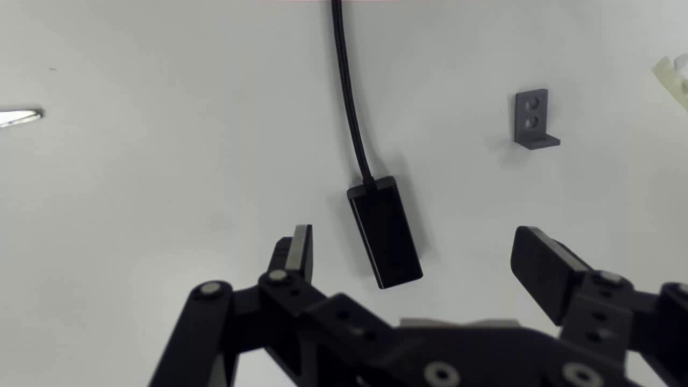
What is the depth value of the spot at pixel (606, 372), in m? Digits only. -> 0.070
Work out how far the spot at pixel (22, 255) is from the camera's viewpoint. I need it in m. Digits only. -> 0.218
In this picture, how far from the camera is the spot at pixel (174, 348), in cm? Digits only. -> 8.4
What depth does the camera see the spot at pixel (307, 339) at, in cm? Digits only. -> 9.5
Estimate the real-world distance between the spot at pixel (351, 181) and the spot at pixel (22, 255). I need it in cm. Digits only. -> 19.9
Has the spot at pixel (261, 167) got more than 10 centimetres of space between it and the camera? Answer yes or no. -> Yes.
